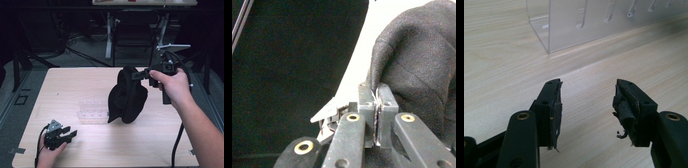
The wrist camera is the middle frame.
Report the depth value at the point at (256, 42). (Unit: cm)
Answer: approx. 107.5 cm
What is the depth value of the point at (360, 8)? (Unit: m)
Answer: approx. 1.372 m
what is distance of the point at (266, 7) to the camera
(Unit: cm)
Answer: approx. 103.6 cm
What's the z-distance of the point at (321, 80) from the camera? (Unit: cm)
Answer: approx. 142.6 cm
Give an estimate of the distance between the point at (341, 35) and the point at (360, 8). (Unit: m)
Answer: approx. 0.304 m
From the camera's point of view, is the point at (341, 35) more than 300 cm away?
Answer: no
